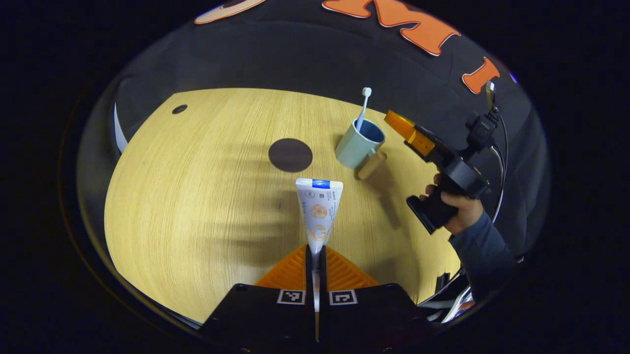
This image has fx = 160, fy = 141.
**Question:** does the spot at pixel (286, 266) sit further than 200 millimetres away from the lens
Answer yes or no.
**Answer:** no

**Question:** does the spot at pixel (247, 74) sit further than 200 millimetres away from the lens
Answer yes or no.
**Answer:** yes

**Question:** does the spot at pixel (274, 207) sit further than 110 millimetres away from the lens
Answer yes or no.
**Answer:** yes

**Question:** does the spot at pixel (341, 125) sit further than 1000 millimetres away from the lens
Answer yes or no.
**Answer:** no

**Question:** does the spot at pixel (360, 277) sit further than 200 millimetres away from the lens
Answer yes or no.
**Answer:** no

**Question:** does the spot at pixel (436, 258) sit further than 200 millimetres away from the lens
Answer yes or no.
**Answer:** yes

